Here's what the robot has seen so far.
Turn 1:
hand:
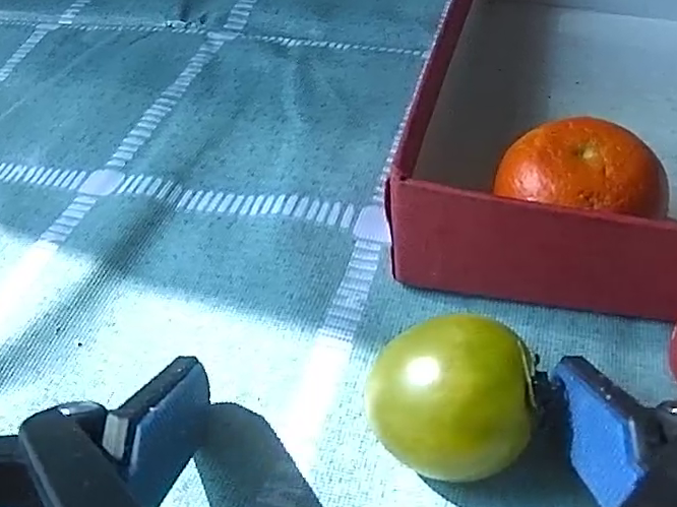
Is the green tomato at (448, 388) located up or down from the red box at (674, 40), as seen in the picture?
down
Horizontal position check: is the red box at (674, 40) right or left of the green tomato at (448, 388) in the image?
right
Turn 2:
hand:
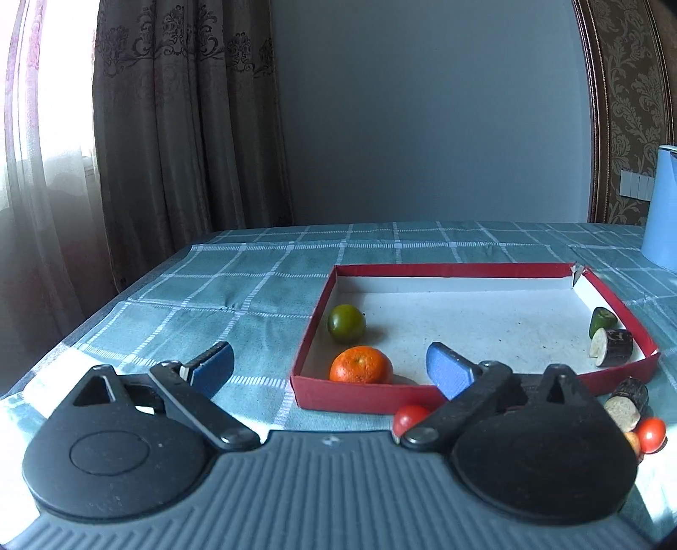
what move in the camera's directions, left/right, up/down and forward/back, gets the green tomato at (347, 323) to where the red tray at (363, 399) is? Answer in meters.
right by 0.008, down by 0.040 and back by 0.073
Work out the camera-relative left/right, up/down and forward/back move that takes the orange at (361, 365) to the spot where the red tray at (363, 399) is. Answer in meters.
right by 0.001, down by 0.021 and back by 0.013
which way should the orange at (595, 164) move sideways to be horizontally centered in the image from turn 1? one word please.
left
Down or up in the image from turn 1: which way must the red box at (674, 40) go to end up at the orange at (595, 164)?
down
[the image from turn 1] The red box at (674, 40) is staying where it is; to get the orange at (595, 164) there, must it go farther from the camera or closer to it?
farther
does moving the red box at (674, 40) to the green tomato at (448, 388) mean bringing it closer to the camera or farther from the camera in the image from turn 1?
closer
